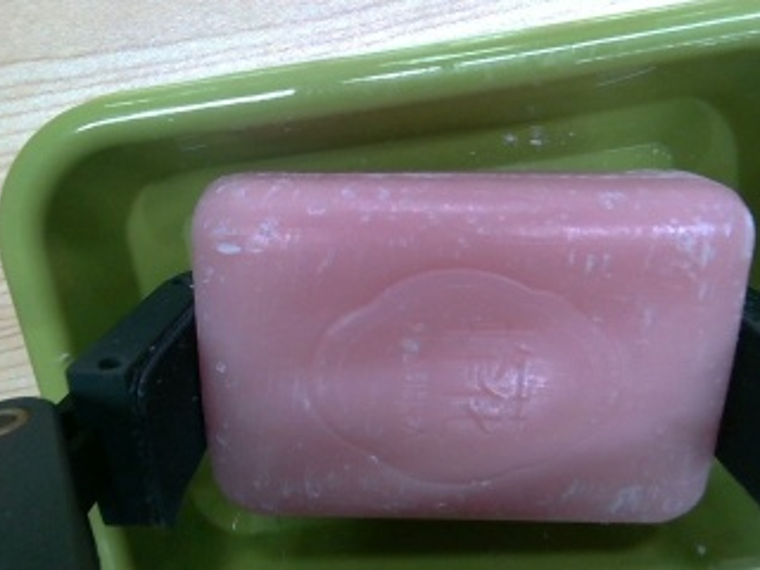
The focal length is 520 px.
Prompt: Before I do anything, I need to know how wide the pink soap bar is. Round it. Write numbers in words.
Response: Five centimetres.

Prompt: What's the depth to the pink soap bar? Round it. Write numbers in words.
Response: Seven centimetres.

Prompt: Work out how far the green soap dish is from the camera's viewpoint. Round it. Write numbers in words.
Response: Eight centimetres.

Prompt: How long is the pink soap bar in reality? Round it. Write numbers in words.
Response: Seven centimetres.

